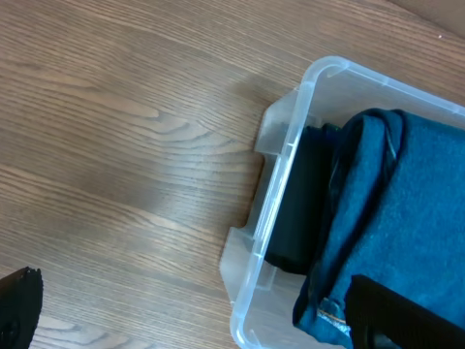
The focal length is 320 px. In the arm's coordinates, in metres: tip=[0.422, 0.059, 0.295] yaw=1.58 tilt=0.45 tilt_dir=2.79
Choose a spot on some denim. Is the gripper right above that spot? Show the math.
Denim: at (423, 223)
Going straight down, the gripper lands at: (150, 193)
Error right in the picture: about 0.245 m
Error up in the picture: about -0.014 m
Picture right, in the arm's axes = (cos(yaw), sin(yaw)) = (cos(1.58), sin(1.58)) = (-0.009, 1.000)
Picture up, in the arm's axes = (-sin(yaw), cos(yaw)) = (-1.000, -0.009)
Move = error right * picture right + error up * picture up = 0.245 * (-0.009, 1.000) + (-0.014) * (-1.000, -0.009) = (0.012, 0.245) m
Goal = tip + move = (0.422, 0.059) + (0.012, 0.245) = (0.434, 0.304) m
Distance to move = sqrt(0.012^2 + 0.245^2) = 0.245 m
Lined up (within 0.02 m)? 0.245 >= 0.02, so no
